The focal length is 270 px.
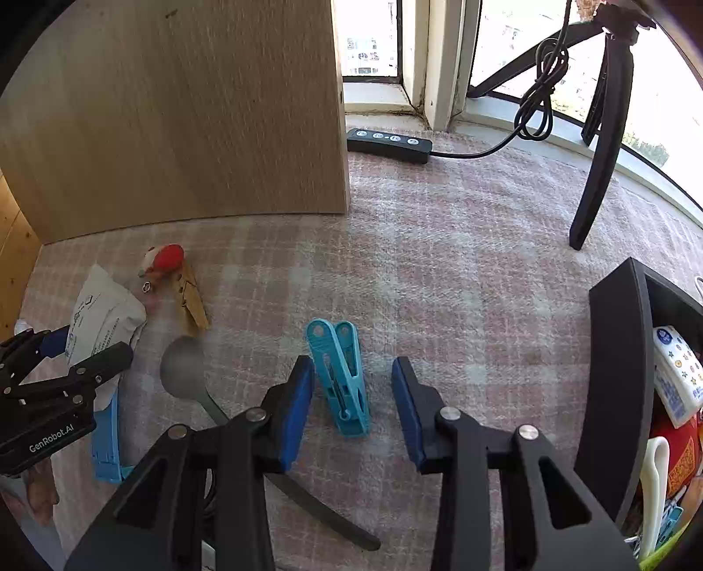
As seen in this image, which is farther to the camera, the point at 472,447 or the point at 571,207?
the point at 571,207

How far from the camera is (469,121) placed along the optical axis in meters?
0.201

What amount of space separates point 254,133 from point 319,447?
0.535 feet

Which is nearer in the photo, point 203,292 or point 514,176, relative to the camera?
point 203,292

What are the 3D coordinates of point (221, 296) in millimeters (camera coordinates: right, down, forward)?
(-78, 2, 149)

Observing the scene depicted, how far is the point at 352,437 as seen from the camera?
0.374 ft

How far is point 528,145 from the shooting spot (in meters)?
0.191

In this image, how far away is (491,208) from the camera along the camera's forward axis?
6.33 inches

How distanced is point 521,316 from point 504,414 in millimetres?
55

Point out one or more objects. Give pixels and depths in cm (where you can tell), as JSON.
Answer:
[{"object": "tripod leg", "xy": [597, 167]}, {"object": "light blue clothes peg", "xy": [341, 377], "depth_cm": 10.9}, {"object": "black remote", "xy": [389, 145], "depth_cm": 17.5}, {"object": "black bin", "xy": [623, 373]}]

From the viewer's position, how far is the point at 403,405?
0.093 meters

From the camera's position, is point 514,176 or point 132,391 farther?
point 514,176

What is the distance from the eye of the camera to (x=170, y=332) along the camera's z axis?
0.465 feet

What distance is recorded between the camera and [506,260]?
14.4 centimetres

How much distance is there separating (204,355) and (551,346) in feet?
0.645

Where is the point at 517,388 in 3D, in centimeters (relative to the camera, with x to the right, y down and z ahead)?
(8.6, 4.9, 11.5)

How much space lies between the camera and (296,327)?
13.8 cm

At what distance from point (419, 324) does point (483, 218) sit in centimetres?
8.7
